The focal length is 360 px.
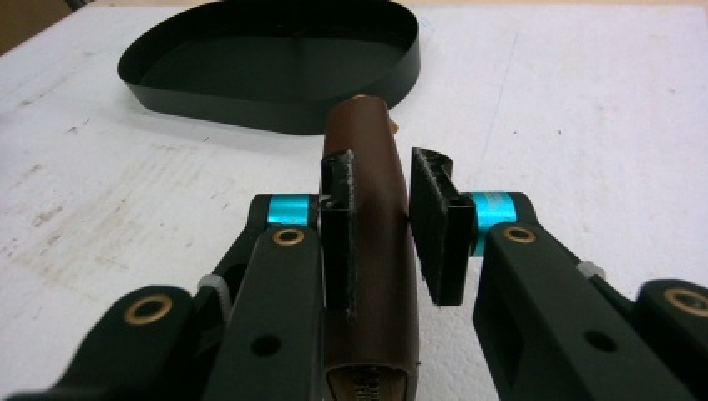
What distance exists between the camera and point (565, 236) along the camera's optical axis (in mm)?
180

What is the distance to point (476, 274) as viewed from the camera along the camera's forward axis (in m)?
0.176

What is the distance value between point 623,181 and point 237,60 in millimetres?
337

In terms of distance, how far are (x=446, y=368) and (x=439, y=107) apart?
0.175 m

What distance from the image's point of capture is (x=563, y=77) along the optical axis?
25.3 cm

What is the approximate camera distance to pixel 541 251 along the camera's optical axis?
0.230 feet

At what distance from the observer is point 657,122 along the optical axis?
0.699 ft

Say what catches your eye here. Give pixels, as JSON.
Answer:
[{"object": "case", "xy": [368, 226]}]

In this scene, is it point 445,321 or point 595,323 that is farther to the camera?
point 445,321

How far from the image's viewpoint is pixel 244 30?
1.300 ft

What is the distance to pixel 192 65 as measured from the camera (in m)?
0.377

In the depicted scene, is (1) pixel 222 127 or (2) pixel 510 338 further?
(1) pixel 222 127

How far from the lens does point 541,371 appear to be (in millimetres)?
55

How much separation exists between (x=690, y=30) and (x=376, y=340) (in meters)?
0.329

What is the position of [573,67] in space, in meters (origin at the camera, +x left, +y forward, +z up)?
(-0.158, 0.258, 0.095)

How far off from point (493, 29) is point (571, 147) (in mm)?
151

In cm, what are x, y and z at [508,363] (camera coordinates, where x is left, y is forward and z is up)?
(-2.9, 6.8, -3.1)

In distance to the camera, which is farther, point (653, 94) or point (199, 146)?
point (199, 146)
